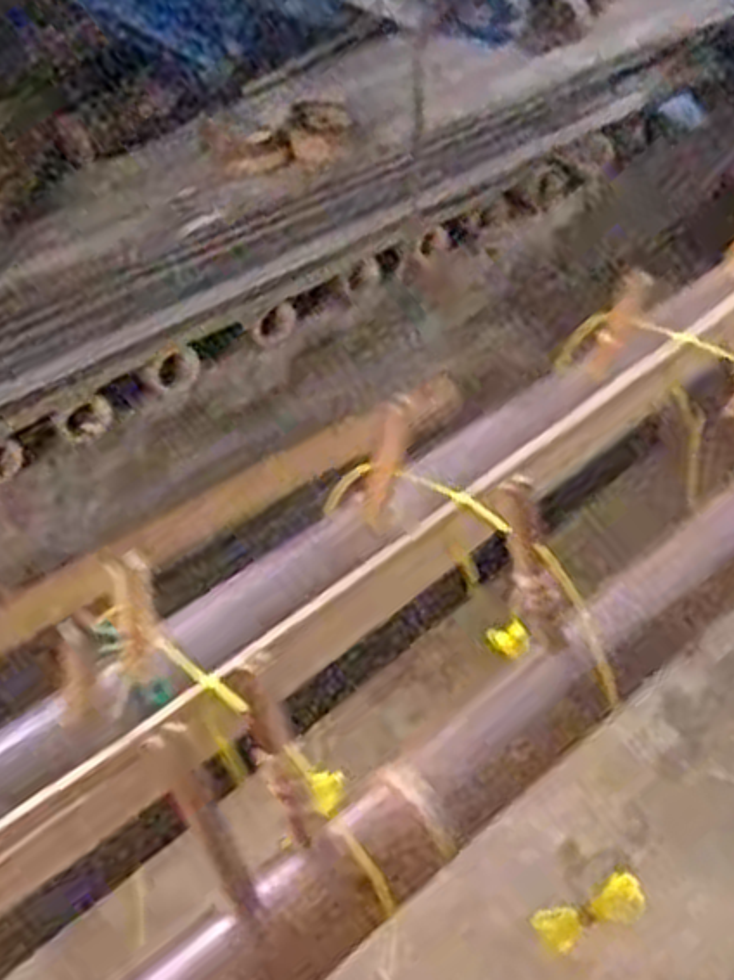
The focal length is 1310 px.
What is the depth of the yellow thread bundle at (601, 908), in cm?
71.7
